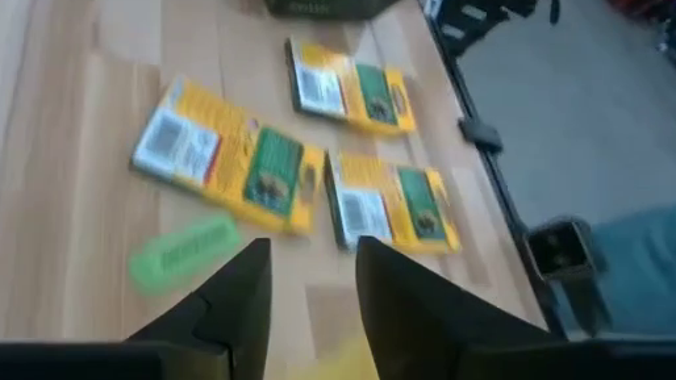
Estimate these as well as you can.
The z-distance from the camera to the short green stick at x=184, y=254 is 230 mm.
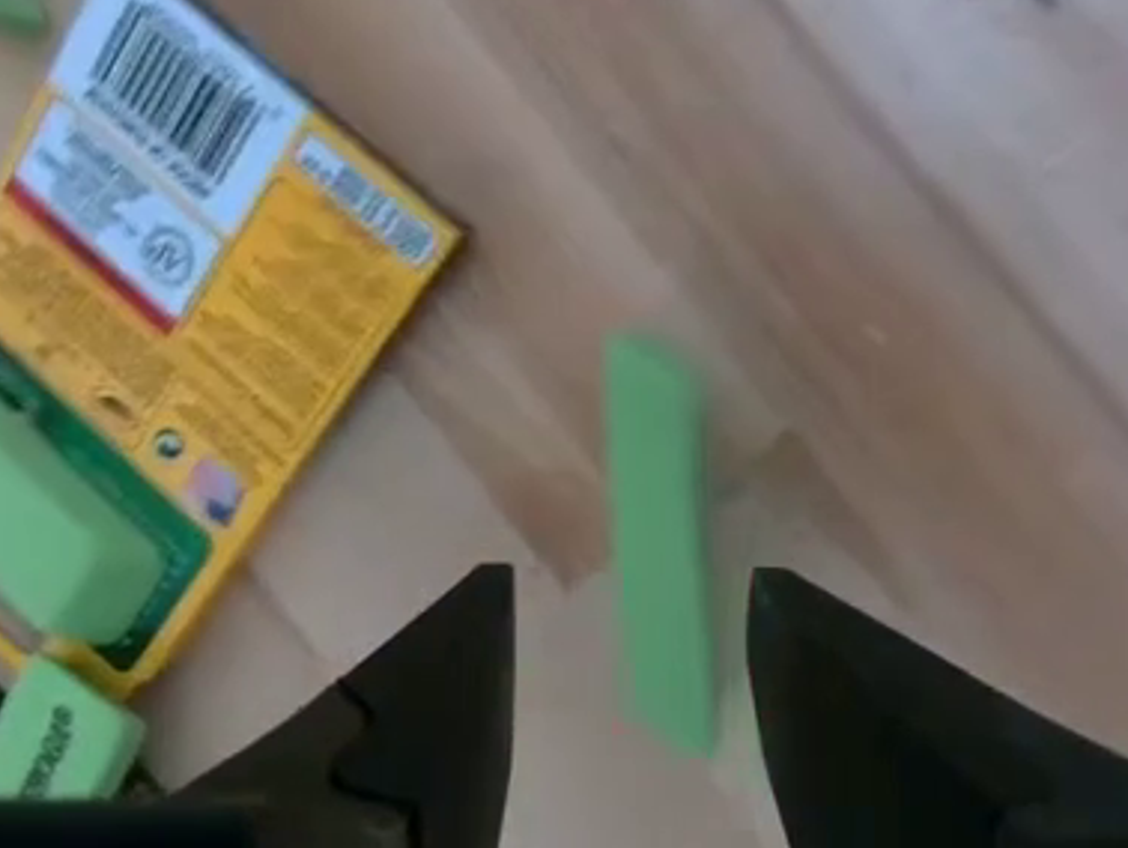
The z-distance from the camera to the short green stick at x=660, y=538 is 141 mm.
